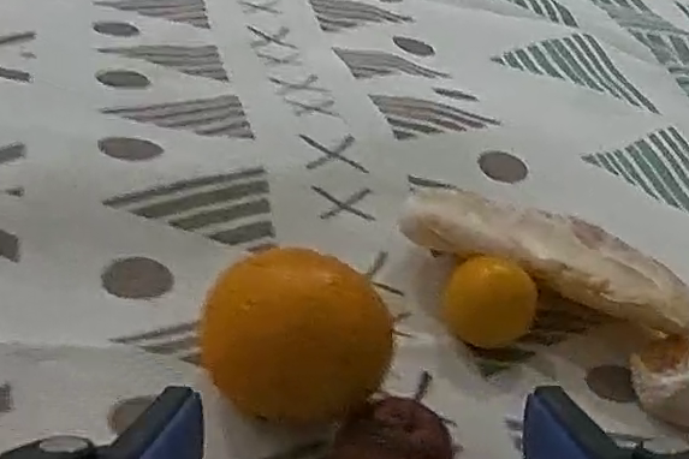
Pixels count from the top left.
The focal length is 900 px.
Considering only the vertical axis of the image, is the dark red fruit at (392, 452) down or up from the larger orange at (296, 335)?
down

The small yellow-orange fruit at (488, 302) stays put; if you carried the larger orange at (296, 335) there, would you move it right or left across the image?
right

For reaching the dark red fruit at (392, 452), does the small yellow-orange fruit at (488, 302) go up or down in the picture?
down

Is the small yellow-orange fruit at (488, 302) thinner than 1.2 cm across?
no

